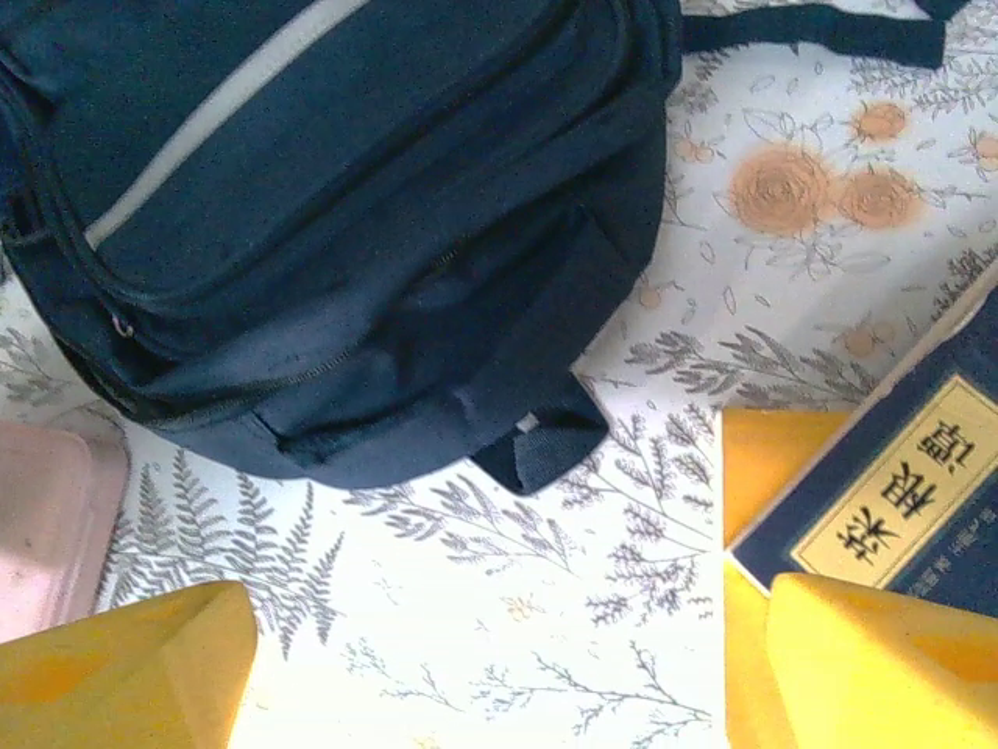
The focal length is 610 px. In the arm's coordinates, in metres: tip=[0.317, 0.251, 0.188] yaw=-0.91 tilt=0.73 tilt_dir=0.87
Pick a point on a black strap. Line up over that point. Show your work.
Black strap: pixel (563, 429)
Spot straight below the gripper: (579, 565)
Offset right in the picture ≈ -0.002 m
Offset up in the picture ≈ 0.054 m
Picture right, in the arm's axes = (cos(yaw), sin(yaw)) = (cos(-0.91), sin(-0.91)) = (0.614, -0.790)
Picture up, in the arm's axes = (-sin(yaw), cos(yaw)) = (0.790, 0.614)
Move = offset right × picture right + offset up × picture up = -0.002 × (0.614, -0.790) + 0.054 × (0.790, 0.614) = (0.041, 0.035) m
Target = tip + move = (0.317, 0.251) + (0.041, 0.035) = (0.358, 0.286) m
Distance to move = √(0.041² + 0.035²) = 0.054 m
Already lined up (within 0.02 m)? 0.054 ≥ 0.02, so no
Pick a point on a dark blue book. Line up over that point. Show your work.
Dark blue book: pixel (892, 511)
Spot straight below the gripper: (579, 565)
Offset right in the picture ≈ 0.114 m
Offset up in the picture ≈ 0.018 m
Picture right, in the arm's axes = (cos(yaw), sin(yaw)) = (cos(-0.91), sin(-0.91)) = (0.614, -0.790)
Picture up, in the arm's axes = (-sin(yaw), cos(yaw)) = (0.790, 0.614)
Move = offset right × picture right + offset up × picture up = 0.114 × (0.614, -0.790) + 0.018 × (0.790, 0.614) = (0.084, -0.079) m
Target = tip + move = (0.317, 0.251) + (0.084, -0.079) = (0.401, 0.172) m
Distance to move = √(0.084² + (-0.079)²) = 0.115 m
Already lined up (within 0.02 m)? 0.115 ≥ 0.02, so no
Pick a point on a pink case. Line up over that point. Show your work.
Pink case: pixel (64, 479)
Spot straight below the gripper: (579, 565)
Offset right in the picture ≈ -0.228 m
Offset up in the picture ≈ 0.039 m
Picture right, in the arm's axes = (cos(yaw), sin(yaw)) = (cos(-0.91), sin(-0.91)) = (0.614, -0.790)
Picture up, in the arm's axes = (-sin(yaw), cos(yaw)) = (0.790, 0.614)
Move = offset right × picture right + offset up × picture up = -0.228 × (0.614, -0.790) + 0.039 × (0.790, 0.614) = (-0.109, 0.204) m
Target = tip + move = (0.317, 0.251) + (-0.109, 0.204) = (0.208, 0.455) m
Distance to move = √((-0.109)² + 0.204²) = 0.231 m
Already lined up (within 0.02 m)? 0.231 ≥ 0.02, so no
